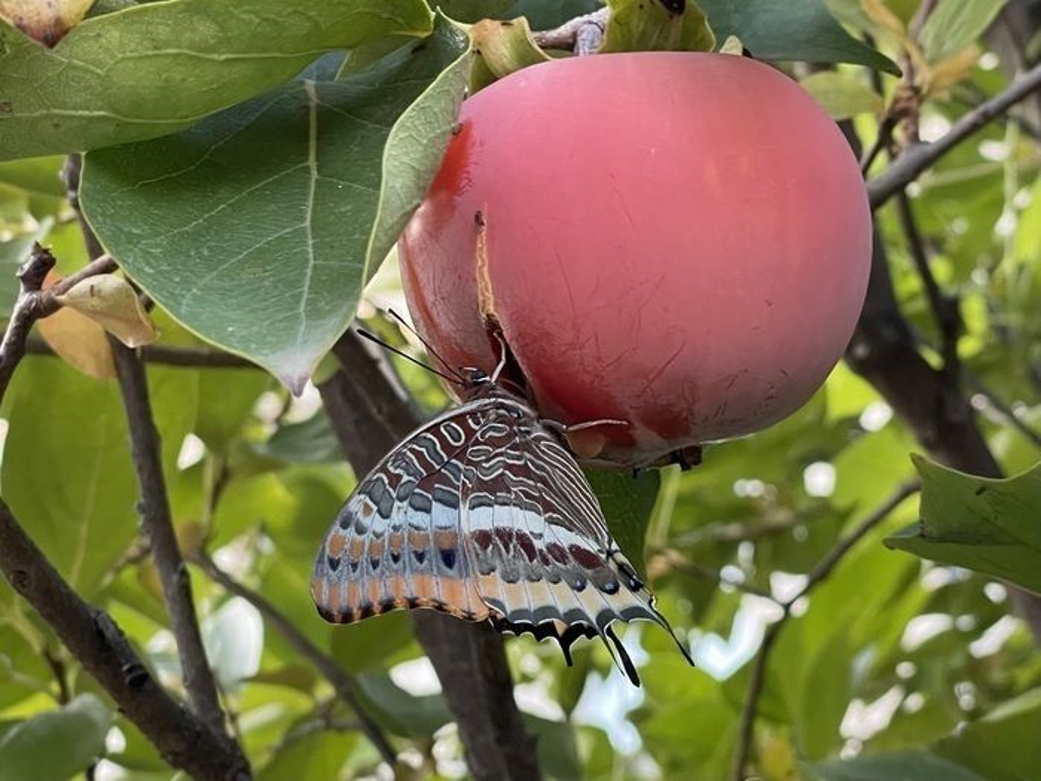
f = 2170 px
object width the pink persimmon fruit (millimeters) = 66
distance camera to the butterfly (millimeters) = 310
